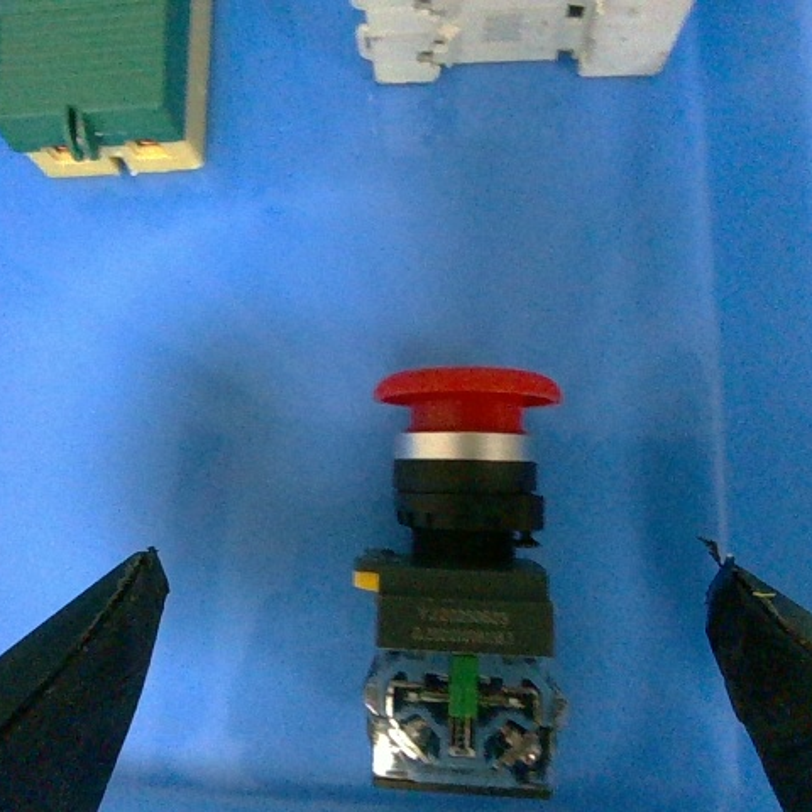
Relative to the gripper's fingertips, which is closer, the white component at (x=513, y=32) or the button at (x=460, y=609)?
the button
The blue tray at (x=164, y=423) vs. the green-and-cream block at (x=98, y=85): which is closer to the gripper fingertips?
the blue tray
